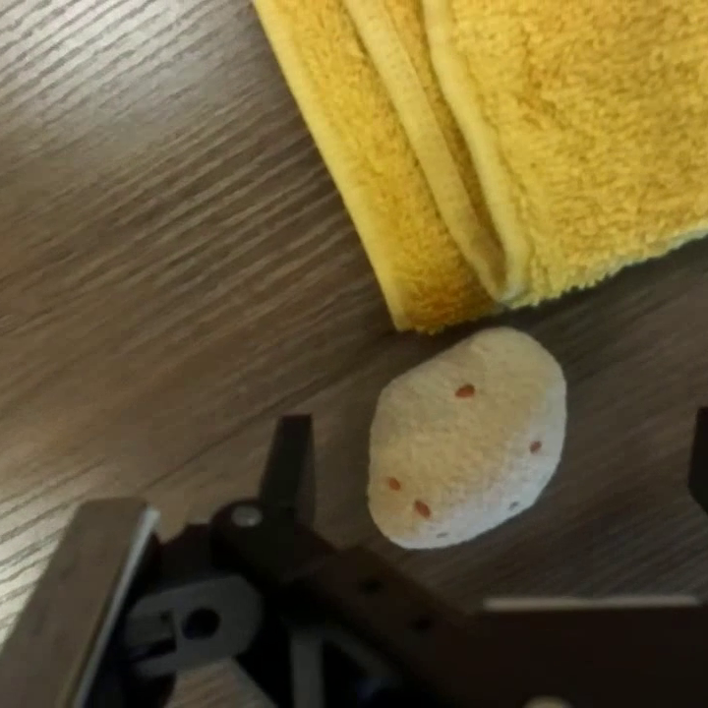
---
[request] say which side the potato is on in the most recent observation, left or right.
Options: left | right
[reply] right
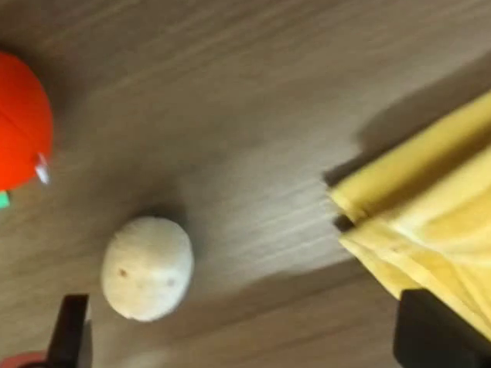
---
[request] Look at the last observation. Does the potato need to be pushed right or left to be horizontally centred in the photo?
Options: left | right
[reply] right
